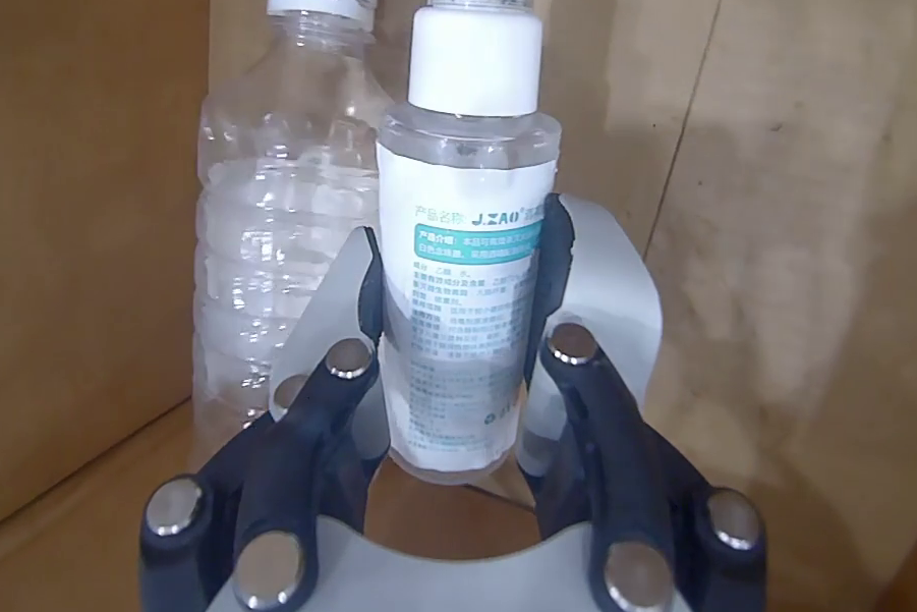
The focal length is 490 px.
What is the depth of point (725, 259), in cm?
14.4
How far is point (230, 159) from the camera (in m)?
0.145
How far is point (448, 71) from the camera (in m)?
0.088
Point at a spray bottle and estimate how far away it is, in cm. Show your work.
Position in the image: (468, 155)
Edges: (378, 143), (555, 170)
Size in pixels = √((555 - 378)² + (170 - 143)²) = 179 px
Real size ≈ 3.5 cm
Distance = focal length · real size / size in pixels = 490 · 3.5 / 179 = 9.6 cm
